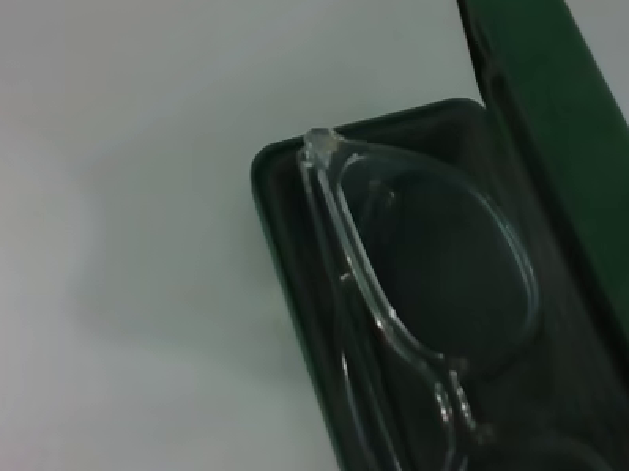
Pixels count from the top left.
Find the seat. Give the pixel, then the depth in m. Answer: No seat in this image.
What's the camera's distance to point (584, 170) (m)? Leave out the unit. Answer: 0.173
How far is point (590, 101) from the case near (604, 240) (m)? Leave out the unit. Answer: 0.028
Check whether the distance from the camera to point (48, 323) exceeds 0.1 m. Return a boolean. Answer: True
